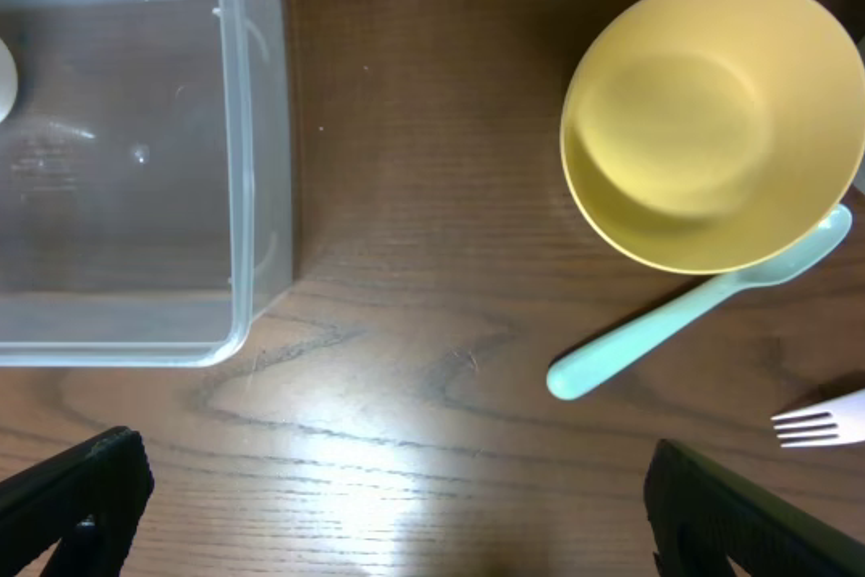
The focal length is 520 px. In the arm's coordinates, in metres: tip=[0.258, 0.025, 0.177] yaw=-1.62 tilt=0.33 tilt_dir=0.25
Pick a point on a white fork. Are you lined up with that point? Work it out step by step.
White fork: at (844, 420)
Where the gripper would land: (427, 311)
Offset right in the picture ≈ 0.209 m
Offset up in the picture ≈ -0.050 m
Picture right, in the arm's axes = (cos(yaw), sin(yaw)) = (cos(-1.62), sin(-1.62)) = (-0.049, -0.999)
Picture up, in the arm's axes = (-sin(yaw), cos(yaw)) = (0.999, -0.049)
Move = offset right × picture right + offset up × picture up = 0.209 × (-0.049, -0.999) + (-0.050) × (0.999, -0.049) = (-0.060, -0.206) m
Target = tip + move = (0.258, 0.025) + (-0.060, -0.206) = (0.198, -0.181) m
Length of the move = √((-0.060)² + (-0.206)²) = 0.215 m
Lined up (within 0.02 m)? 0.215 ≥ 0.02, so no
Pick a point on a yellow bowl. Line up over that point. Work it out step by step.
Yellow bowl: at (713, 129)
Where the gripper would land: (427, 311)
Offset right in the picture ≈ 0.138 m
Offset up in the picture ≈ 0.093 m
Picture right, in the arm's axes = (cos(yaw), sin(yaw)) = (cos(-1.62), sin(-1.62)) = (-0.049, -0.999)
Picture up, in the arm's axes = (-sin(yaw), cos(yaw)) = (0.999, -0.049)
Move = offset right × picture right + offset up × picture up = 0.138 × (-0.049, -0.999) + 0.093 × (0.999, -0.049) = (0.086, -0.142) m
Target = tip + move = (0.258, 0.025) + (0.086, -0.142) = (0.344, -0.117) m
Length of the move = √(0.086² + (-0.142)²) = 0.166 m
Lined up before the move (within 0.02 m)? 0.166 ≥ 0.02, so no
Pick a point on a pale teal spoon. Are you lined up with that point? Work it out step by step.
Pale teal spoon: at (684, 312)
Where the gripper would land: (427, 311)
Offset right in the picture ≈ 0.130 m
Offset up in the picture ≈ 0.003 m
Picture right, in the arm's axes = (cos(yaw), sin(yaw)) = (cos(-1.62), sin(-1.62)) = (-0.049, -0.999)
Picture up, in the arm's axes = (-sin(yaw), cos(yaw)) = (0.999, -0.049)
Move = offset right × picture right + offset up × picture up = 0.130 × (-0.049, -0.999) + 0.003 × (0.999, -0.049) = (-0.003, -0.130) m
Target = tip + move = (0.258, 0.025) + (-0.003, -0.130) = (0.255, -0.105) m
Length of the move = √((-0.003)² + (-0.130)²) = 0.130 m
Lined up (within 0.02 m)? 0.130 ≥ 0.02, so no
